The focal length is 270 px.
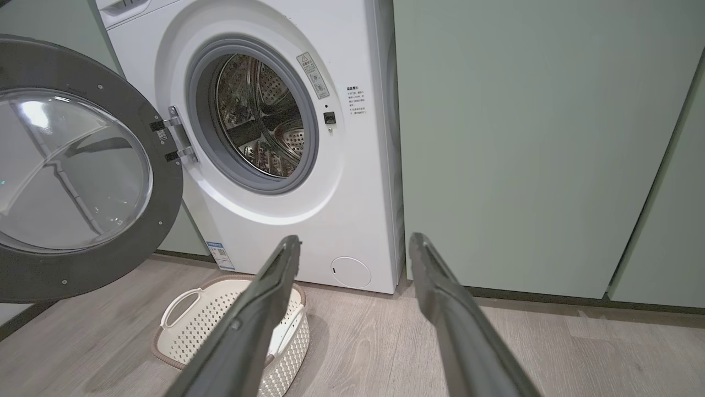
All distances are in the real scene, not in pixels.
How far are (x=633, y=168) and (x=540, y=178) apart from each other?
0.445ft

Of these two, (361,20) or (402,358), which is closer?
(361,20)

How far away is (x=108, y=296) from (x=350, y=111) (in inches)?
43.12

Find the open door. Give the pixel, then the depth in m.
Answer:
(83, 171), 0.481 m

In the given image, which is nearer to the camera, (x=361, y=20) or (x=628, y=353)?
(x=361, y=20)

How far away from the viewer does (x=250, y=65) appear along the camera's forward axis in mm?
621

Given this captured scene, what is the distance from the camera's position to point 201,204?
76.1cm

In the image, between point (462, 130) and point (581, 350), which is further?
point (581, 350)

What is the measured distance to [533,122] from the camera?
0.421 m

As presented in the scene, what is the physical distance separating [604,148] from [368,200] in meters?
0.410

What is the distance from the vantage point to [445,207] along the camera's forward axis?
53.9cm

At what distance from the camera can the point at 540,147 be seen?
1.431 ft

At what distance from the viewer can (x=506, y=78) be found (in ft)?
1.318

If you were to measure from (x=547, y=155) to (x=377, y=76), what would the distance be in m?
0.313

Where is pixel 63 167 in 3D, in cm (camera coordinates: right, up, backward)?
(-51.5, 5.9, -45.2)

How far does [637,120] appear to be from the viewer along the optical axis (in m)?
0.379

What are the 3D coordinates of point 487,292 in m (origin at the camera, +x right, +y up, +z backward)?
(0.327, -0.223, -0.643)

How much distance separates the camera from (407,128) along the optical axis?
481 millimetres
